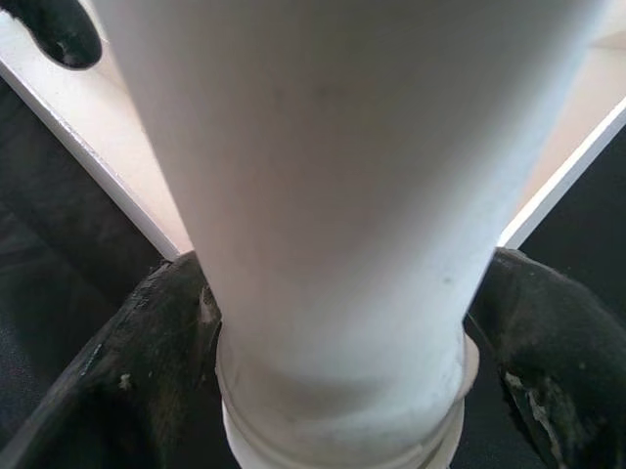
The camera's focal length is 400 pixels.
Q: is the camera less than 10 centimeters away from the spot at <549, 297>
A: Yep
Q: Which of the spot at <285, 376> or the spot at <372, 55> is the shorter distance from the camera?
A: spot at <372, 55>
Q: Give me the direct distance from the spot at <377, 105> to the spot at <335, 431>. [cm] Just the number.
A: 5.1
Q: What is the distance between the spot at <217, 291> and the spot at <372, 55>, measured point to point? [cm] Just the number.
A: 4.6
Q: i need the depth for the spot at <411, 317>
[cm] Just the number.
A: 5.8
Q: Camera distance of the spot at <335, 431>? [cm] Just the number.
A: 6.4
